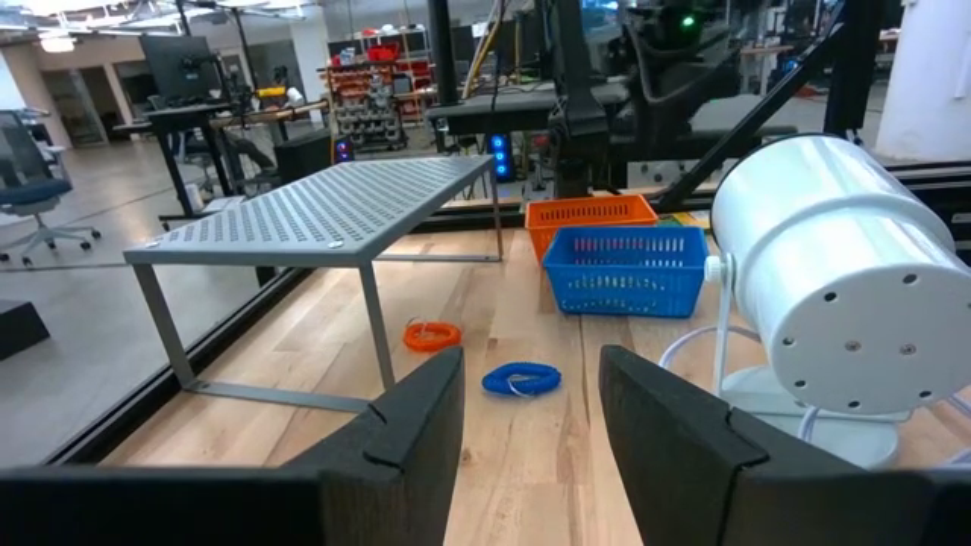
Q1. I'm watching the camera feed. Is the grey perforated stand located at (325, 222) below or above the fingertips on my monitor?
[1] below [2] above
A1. [2] above

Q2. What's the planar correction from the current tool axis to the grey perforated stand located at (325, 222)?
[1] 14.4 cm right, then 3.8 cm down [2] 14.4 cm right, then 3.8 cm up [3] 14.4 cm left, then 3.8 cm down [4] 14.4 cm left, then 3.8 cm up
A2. [3] 14.4 cm left, then 3.8 cm down

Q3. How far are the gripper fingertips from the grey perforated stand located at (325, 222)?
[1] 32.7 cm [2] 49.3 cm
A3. [1] 32.7 cm

